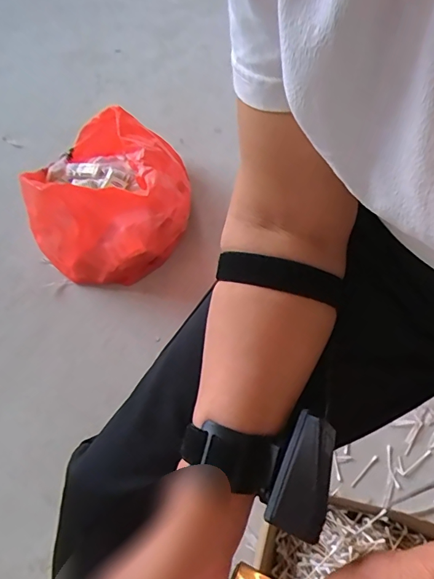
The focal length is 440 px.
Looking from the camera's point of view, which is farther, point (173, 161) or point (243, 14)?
point (173, 161)

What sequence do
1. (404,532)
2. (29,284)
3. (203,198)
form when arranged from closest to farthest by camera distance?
(404,532), (29,284), (203,198)

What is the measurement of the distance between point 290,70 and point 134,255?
2.449 feet

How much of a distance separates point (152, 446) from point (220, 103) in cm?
111.4

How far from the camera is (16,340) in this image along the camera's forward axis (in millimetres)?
870

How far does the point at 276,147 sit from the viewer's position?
276 millimetres

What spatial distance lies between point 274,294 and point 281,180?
0.238 ft

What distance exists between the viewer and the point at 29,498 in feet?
2.379

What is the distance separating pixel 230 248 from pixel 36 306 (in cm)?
72.6

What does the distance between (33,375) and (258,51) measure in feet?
2.528

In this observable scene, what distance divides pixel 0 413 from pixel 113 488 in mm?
585

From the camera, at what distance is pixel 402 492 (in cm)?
72.5

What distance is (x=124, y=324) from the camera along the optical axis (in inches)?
35.53

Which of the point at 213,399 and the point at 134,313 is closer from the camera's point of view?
the point at 213,399

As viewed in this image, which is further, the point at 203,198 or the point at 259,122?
the point at 203,198

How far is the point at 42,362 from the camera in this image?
2.812 feet

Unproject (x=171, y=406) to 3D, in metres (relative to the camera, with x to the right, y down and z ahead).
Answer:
(-0.033, 0.084, 0.316)

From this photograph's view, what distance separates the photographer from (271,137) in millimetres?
276

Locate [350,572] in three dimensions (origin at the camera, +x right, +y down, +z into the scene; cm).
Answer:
(7.7, 16.4, 25.5)

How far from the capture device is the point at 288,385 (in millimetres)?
288

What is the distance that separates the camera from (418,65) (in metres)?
0.171

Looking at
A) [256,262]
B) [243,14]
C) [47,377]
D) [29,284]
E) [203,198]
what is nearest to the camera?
[243,14]

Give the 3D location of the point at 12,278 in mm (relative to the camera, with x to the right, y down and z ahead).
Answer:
(-464, -26, 1003)
